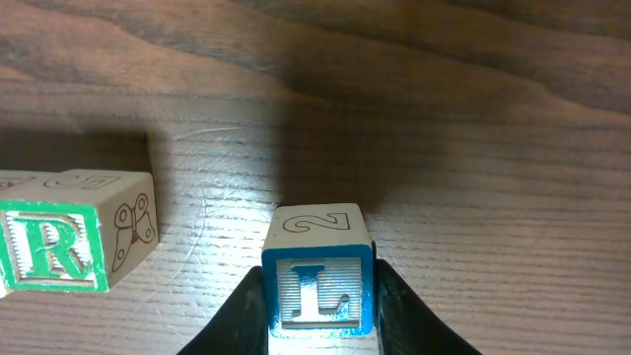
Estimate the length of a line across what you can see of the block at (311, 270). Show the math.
Physical span ≈ 2.9 cm
Edges: (263, 272), (372, 269)
Apparent span = √((372 - 263)² + (272 - 269)²) = 109 px
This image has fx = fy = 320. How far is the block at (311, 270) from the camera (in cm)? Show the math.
Depth = focal length × physical span / apparent span = 320 × 2.9 / 109 = 8.5 cm
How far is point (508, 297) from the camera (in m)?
0.123
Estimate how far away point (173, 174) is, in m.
0.112
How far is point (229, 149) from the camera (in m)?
0.109
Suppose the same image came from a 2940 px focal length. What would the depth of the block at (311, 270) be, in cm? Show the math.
Depth = focal length × physical span / apparent span = 2940 × 2.9 / 109 = 78.2 cm
